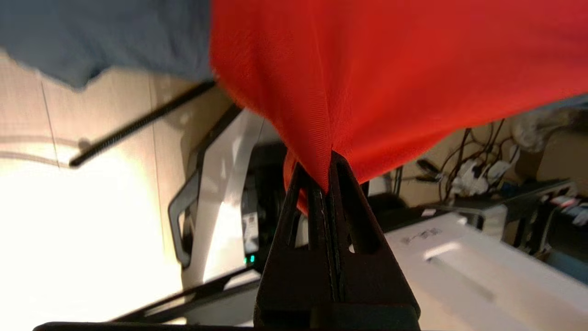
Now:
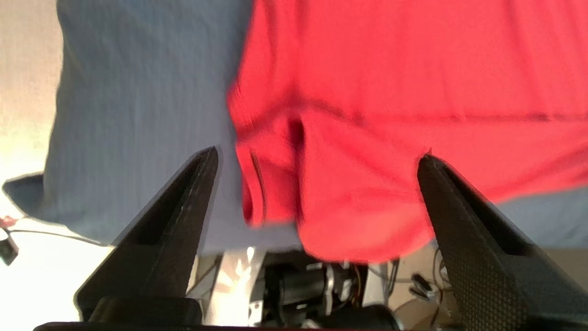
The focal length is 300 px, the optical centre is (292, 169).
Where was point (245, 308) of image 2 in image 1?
[239, 222]
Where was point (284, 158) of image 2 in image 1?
out of view
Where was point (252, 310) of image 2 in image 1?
[247, 224]
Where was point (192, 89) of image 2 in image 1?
out of view
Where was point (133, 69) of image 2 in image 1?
out of view
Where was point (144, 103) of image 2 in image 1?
out of view
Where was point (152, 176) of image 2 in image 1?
out of view
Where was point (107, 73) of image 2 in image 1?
out of view
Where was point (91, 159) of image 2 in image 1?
out of view
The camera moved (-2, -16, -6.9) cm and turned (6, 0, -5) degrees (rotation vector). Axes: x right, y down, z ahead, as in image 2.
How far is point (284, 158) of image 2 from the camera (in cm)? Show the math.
In image 1: out of view, so can't triangulate
Depth by eye ≈ 22.5 cm
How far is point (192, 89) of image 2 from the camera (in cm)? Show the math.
In image 1: out of view, so can't triangulate
Depth by eye ≈ 19.8 cm
